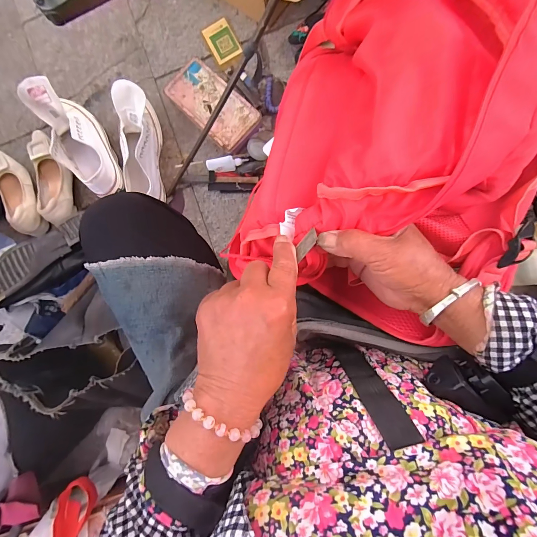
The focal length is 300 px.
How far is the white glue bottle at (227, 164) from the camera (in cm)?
71.5
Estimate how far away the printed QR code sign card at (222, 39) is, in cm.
74.1
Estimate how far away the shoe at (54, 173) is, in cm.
73.7
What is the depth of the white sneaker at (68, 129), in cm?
69.1
